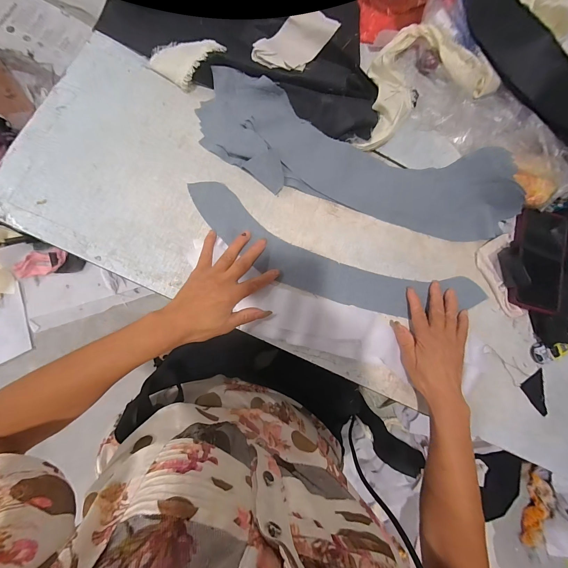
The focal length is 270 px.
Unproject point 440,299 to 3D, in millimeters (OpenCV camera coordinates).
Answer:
(229, 23, 401)

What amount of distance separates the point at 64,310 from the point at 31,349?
0.400 feet

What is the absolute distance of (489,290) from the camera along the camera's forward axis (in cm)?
43.3

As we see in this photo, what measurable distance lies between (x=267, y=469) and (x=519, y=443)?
416 millimetres

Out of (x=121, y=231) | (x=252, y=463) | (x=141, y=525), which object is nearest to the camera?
(x=141, y=525)

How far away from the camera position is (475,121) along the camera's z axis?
0.437 m

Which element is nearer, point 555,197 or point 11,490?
point 11,490

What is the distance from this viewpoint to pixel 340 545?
0.193 m

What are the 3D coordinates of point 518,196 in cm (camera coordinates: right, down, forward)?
(35.9, -13.4, 41.9)

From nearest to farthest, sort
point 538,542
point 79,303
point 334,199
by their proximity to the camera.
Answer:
1. point 334,199
2. point 79,303
3. point 538,542

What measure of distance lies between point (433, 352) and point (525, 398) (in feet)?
0.643

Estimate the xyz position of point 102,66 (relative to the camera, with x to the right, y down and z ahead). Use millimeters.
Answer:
(-255, -306, 385)

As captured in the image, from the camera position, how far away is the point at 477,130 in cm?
43.9

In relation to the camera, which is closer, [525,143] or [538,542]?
[525,143]

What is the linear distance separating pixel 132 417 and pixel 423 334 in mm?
410

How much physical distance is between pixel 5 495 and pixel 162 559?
0.111 metres

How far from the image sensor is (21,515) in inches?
6.07

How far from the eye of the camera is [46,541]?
15.2 cm

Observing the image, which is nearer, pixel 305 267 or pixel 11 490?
pixel 11 490

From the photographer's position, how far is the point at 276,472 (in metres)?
0.241

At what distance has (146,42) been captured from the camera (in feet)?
1.293

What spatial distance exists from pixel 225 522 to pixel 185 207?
0.346 m

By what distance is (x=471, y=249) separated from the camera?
44.0 centimetres
